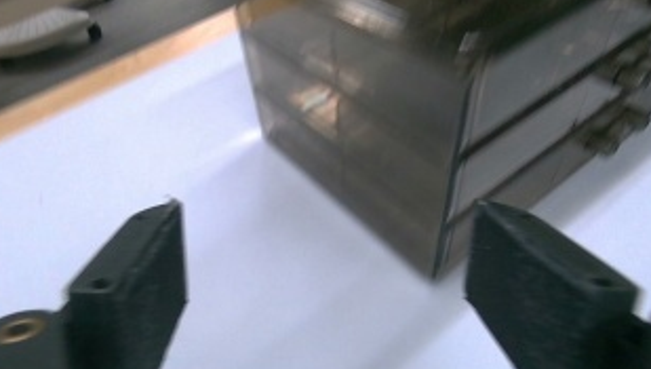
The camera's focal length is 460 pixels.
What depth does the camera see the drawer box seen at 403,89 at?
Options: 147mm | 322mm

147mm

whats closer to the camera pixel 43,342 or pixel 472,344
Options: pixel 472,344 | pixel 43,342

pixel 43,342

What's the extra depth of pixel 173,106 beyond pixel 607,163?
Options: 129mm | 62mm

62mm

